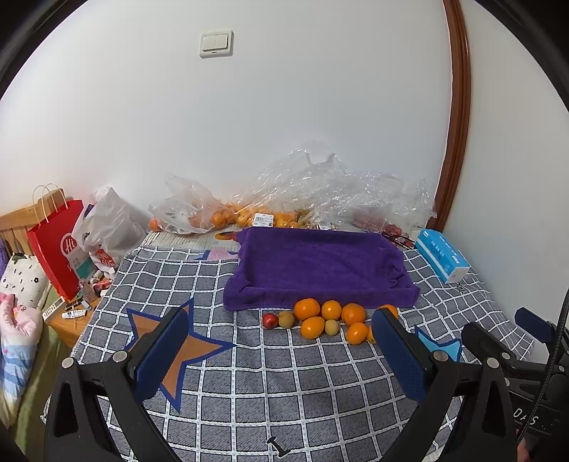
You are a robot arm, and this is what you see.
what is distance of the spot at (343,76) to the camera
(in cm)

approximately 44.8 centimetres

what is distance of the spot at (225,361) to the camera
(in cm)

approximately 25.8 centimetres

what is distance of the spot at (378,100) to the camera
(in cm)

approximately 48.6 centimetres

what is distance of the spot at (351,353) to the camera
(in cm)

approximately 28.8 centimetres

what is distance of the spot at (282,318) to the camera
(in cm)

approximately 32.0 centimetres

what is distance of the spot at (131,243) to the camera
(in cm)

approximately 54.4 centimetres

